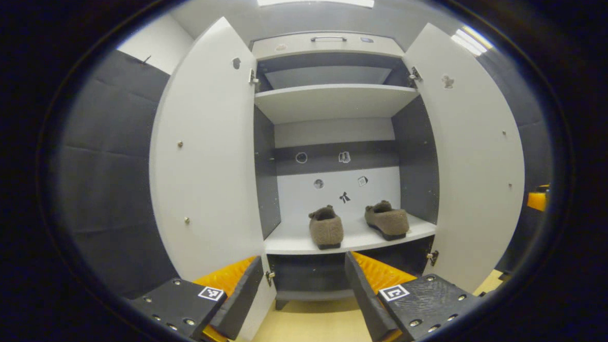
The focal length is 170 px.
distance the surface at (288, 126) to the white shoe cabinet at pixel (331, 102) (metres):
0.234
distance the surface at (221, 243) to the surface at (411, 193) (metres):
0.623
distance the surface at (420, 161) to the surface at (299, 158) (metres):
0.461
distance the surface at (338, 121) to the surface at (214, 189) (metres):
0.576
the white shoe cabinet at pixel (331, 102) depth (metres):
0.494
